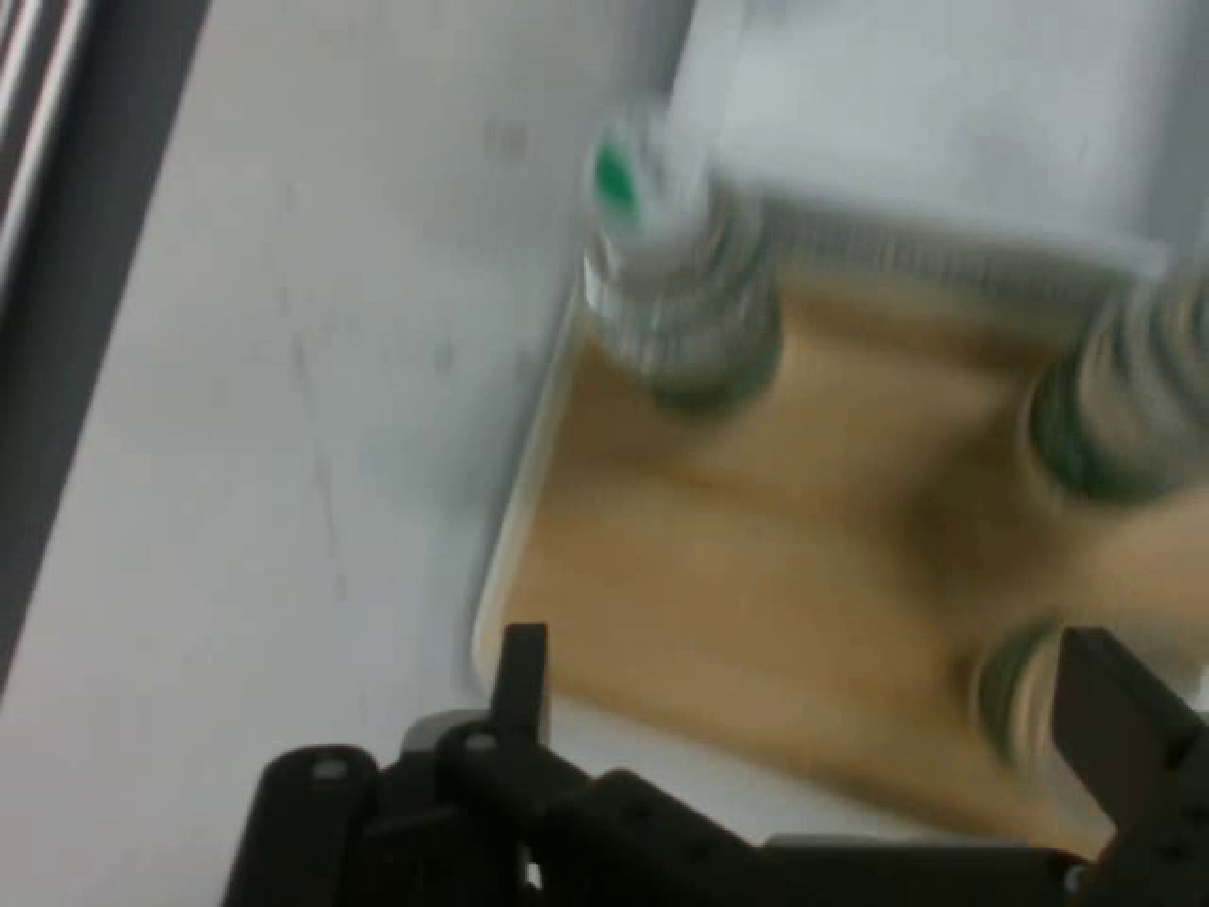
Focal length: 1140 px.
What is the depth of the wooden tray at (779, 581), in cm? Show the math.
True size ≈ 22.3 cm
Edge pixels: (535, 429), (1098, 617)
Size in the image = sqrt((1098 - 535)^2 + (617 - 429)^2) = 594 px
Depth = focal length * true size / size in the image = 1140 * 22.3 / 594 = 42.8 cm
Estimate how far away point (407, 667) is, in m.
0.469
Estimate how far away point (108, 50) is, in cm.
53.5
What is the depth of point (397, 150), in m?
0.498
